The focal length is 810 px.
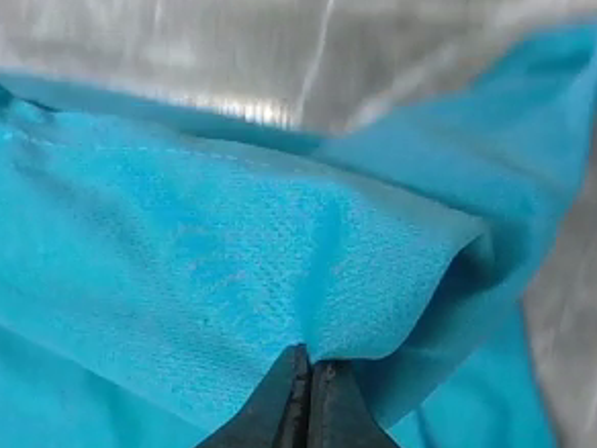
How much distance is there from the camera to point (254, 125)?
30.7 centimetres

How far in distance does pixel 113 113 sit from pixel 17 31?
5.2cm

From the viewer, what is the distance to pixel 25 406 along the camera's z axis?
0.33m

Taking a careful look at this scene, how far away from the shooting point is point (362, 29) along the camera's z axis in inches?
11.75

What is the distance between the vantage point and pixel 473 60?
0.29 metres

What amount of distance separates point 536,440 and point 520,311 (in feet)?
0.16

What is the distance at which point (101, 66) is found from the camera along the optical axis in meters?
0.32

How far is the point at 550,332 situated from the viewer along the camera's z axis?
293mm

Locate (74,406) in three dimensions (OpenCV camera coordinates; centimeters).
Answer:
(-9.1, 7.4, 32.8)

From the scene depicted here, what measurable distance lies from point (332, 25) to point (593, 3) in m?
0.09

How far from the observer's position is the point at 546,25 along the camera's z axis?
0.941 ft

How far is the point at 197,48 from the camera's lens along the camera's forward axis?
31.0cm

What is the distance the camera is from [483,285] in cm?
17.9

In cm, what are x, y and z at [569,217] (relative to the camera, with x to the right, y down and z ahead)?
(9.9, -0.2, 28.9)

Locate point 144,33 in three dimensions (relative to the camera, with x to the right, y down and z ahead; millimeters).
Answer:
(-58, -72, 313)
